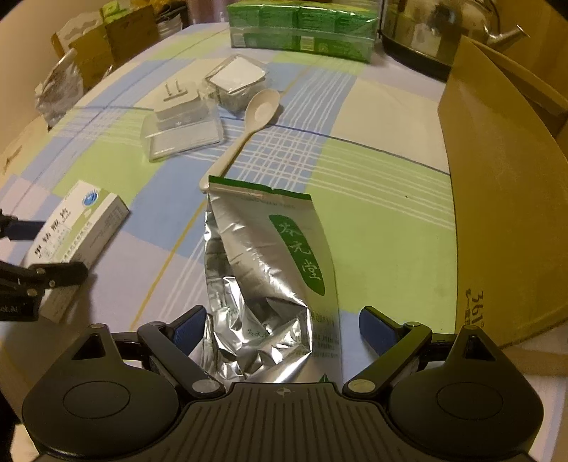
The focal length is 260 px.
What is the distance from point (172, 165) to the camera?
0.773 feet

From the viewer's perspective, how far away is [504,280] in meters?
0.11

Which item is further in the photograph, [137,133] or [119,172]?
[137,133]

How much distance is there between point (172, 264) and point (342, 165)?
16.9 cm

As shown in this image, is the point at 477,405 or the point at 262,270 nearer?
the point at 477,405

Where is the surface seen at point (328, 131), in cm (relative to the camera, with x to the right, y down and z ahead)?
(4.8, -12.1, 25.8)

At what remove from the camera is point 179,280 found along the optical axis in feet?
0.58

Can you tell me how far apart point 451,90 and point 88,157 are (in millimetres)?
457

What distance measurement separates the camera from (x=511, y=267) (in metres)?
0.11

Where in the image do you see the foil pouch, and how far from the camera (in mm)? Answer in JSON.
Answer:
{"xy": [270, 270], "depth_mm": 114}

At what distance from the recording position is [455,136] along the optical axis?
0.22 m

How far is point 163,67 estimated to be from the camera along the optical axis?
37.0 centimetres

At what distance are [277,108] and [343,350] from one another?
26.1 centimetres

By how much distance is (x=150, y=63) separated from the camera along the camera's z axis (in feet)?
1.27

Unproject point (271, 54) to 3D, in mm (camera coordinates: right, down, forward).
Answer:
(-19, -333, 372)

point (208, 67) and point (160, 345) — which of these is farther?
point (208, 67)

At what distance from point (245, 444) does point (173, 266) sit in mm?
161

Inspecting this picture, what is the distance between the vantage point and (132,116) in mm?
291
